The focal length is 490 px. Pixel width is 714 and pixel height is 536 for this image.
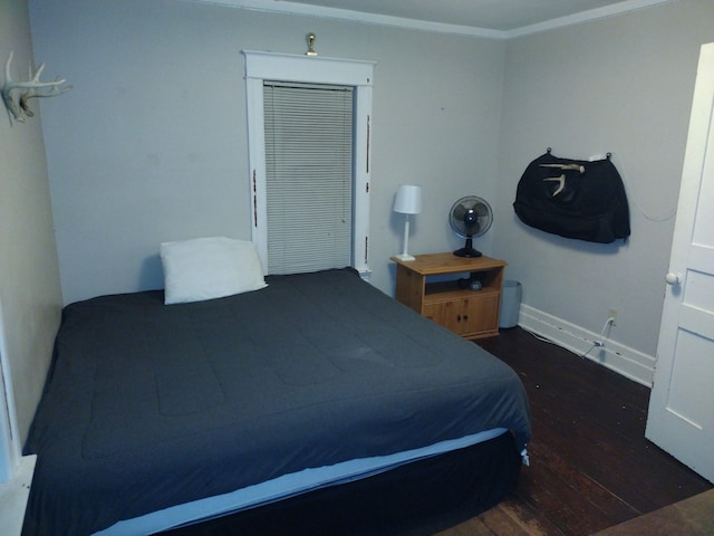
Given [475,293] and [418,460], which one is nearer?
[418,460]

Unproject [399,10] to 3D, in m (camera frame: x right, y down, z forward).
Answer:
(0.30, -1.77, 3.38)

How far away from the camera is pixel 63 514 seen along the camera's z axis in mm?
1404

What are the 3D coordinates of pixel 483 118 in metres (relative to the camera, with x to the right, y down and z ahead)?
(1.06, -1.24, 4.09)

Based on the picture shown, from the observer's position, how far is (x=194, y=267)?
9.82 ft

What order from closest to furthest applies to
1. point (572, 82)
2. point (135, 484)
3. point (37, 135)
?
point (135, 484)
point (37, 135)
point (572, 82)

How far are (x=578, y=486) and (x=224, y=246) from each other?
2.38 m

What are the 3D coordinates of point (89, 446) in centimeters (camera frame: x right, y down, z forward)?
(-84, 56, 154)

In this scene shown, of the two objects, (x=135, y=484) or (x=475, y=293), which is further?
(x=475, y=293)

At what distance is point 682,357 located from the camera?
7.68 feet

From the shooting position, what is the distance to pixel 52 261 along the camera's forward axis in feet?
9.11

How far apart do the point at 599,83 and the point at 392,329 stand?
7.42ft

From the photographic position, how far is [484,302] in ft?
12.6

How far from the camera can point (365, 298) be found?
9.99 feet

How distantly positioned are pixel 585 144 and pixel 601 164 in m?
0.23

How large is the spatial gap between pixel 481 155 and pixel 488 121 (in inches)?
11.3

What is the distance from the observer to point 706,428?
222 centimetres

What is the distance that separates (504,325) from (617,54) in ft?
6.94

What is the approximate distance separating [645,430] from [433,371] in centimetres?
139

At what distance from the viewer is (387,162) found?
12.5ft

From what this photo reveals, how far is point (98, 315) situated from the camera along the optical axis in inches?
107

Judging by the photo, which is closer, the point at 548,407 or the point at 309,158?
the point at 548,407

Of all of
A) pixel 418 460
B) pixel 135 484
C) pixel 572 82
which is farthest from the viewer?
pixel 572 82
